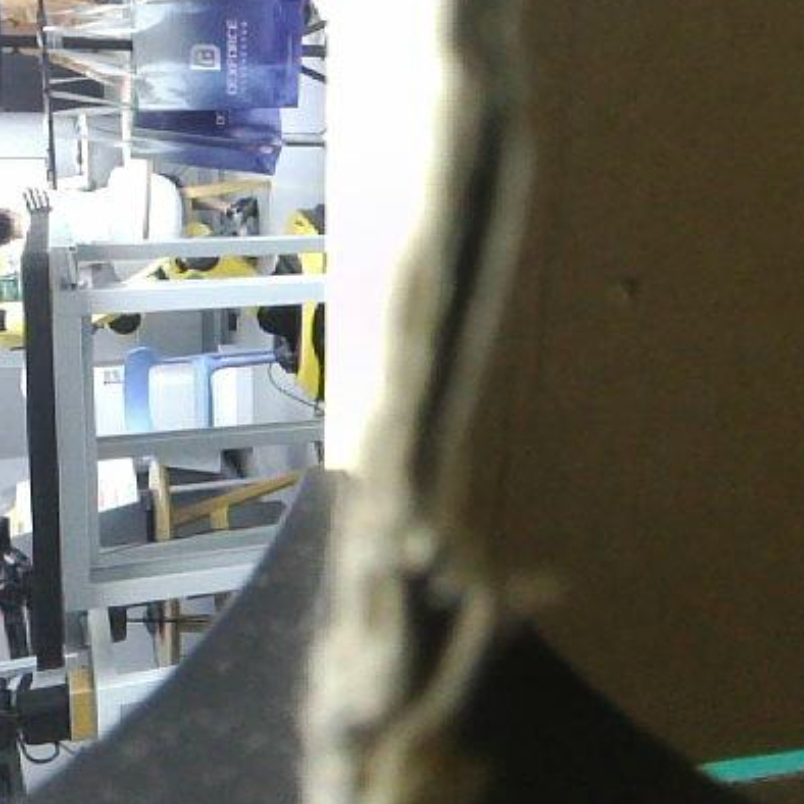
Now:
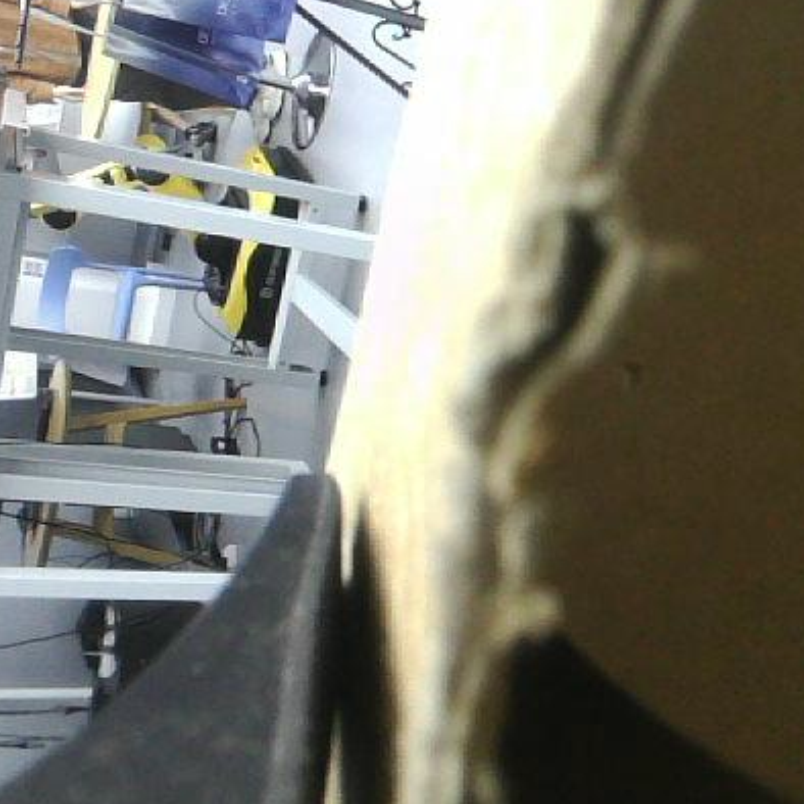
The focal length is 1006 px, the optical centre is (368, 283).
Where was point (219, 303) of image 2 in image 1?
[293, 370]
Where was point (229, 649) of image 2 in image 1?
on the gripper
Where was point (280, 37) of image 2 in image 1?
[293, 101]
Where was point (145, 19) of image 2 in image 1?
[164, 115]
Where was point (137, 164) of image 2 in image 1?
[187, 254]
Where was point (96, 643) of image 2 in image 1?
hidden
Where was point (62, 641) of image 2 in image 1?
hidden
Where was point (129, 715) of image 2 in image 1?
on the gripper
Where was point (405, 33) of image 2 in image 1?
hidden
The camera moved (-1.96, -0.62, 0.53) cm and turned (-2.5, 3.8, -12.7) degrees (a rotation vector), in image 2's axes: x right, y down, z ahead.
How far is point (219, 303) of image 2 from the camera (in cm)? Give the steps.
Match in image 1: (293, 370)
Lens distortion: small
Corrected for the turn = (293, 370) rotated by (2.5, -3.8, 12.7) degrees = (214, 301)
Disparity in x = 214 - 219 = -5 px, too small to triangulate
Depth by eye ≈ 302.5 cm
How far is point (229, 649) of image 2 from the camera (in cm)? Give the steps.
Match in image 1: it moves with the camera, so can't triangulate
Depth by eye ≈ 7.9 cm
